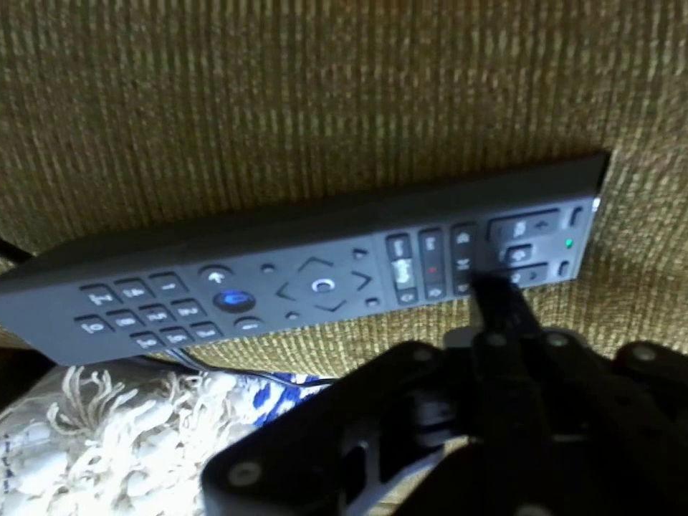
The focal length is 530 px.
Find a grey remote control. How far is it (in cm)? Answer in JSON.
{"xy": [299, 276], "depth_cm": 14.9}
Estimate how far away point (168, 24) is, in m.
0.14
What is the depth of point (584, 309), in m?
0.18
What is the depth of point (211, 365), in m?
0.23
